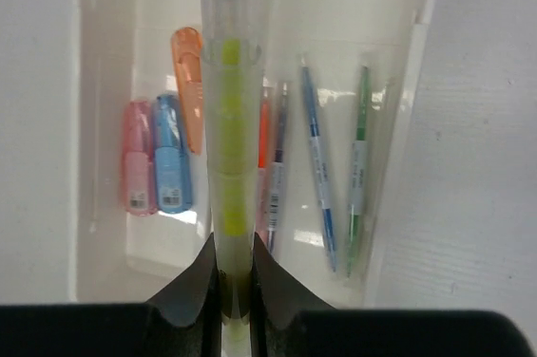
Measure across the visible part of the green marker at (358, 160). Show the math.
Real size ≈ 13.4 cm
Endpoints: (351, 272), (365, 66)
Size in the image = √((365 - 351)² + (272 - 66)²) = 206 px
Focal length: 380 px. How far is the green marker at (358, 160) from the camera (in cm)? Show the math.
Distance = focal length × real size / size in the image = 380 × 13.4 / 206 = 24.7 cm
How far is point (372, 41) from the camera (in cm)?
22.6
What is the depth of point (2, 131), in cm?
32.1
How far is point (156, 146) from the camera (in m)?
0.27
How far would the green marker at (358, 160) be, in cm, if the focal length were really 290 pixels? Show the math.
Distance = focal length × real size / size in the image = 290 × 13.4 / 206 = 18.9 cm
